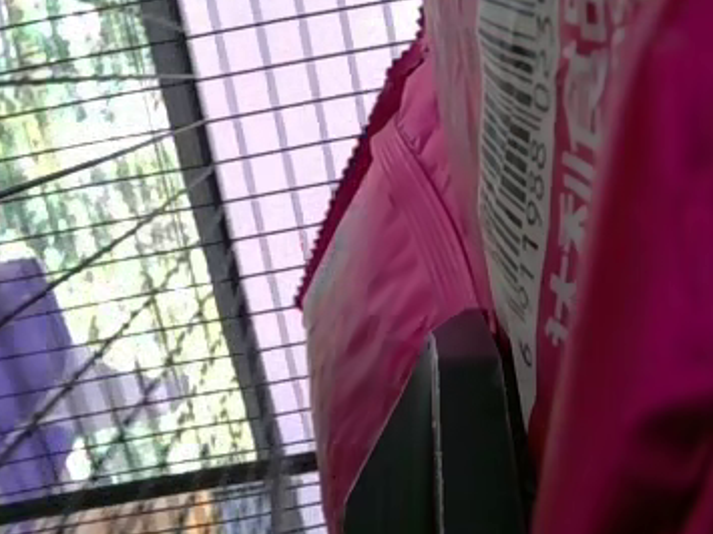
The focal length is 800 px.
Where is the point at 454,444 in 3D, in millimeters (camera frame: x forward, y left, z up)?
(72, -9, -16)

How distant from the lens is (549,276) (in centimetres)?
6.8

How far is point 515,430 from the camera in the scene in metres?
0.074

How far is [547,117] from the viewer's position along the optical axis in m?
0.067

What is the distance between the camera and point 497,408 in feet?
0.247

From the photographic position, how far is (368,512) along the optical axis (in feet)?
0.237

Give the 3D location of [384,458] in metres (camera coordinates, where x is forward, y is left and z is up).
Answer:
(0.078, -0.003, -0.019)

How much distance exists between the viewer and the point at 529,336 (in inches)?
2.89

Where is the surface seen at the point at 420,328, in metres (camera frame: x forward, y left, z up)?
(0.117, -0.009, -0.009)

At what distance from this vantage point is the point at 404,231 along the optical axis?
0.126m

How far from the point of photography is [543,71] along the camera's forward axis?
0.219 feet

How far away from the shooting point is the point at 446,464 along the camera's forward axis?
0.230ft
